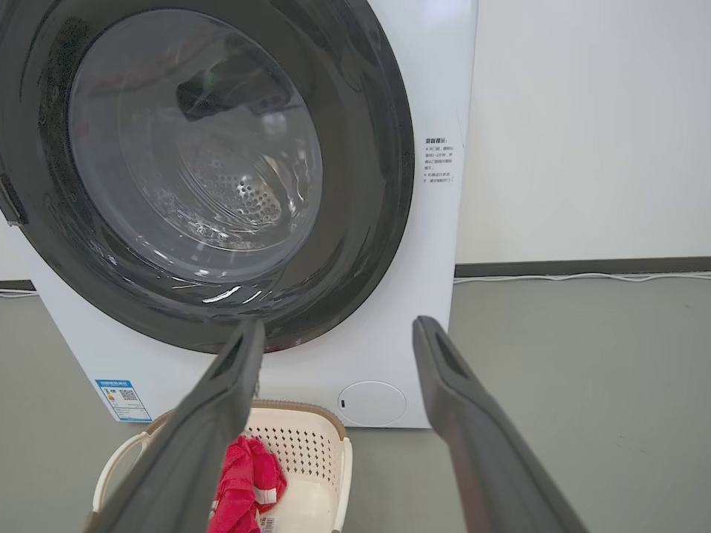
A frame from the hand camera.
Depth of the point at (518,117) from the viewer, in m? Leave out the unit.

0.756

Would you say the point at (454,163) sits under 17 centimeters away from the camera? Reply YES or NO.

NO.

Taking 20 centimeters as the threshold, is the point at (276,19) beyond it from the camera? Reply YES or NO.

YES.

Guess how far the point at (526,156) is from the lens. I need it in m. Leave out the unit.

0.803

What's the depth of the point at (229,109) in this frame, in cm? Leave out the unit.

38.5

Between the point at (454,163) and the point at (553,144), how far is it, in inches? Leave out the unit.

20.6

